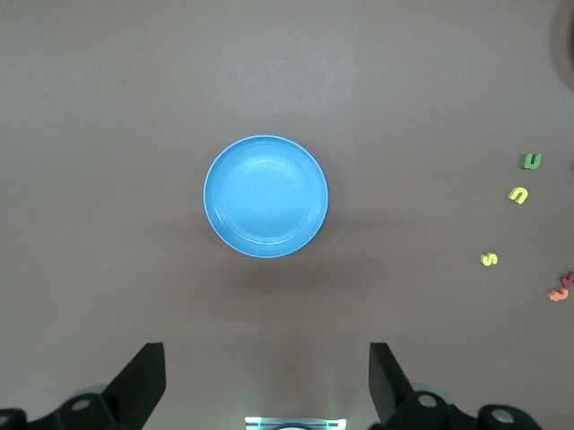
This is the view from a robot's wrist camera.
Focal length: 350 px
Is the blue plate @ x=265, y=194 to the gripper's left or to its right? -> left
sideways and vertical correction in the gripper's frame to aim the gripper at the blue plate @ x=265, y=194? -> left: 2.9 cm / up: 6.6 cm
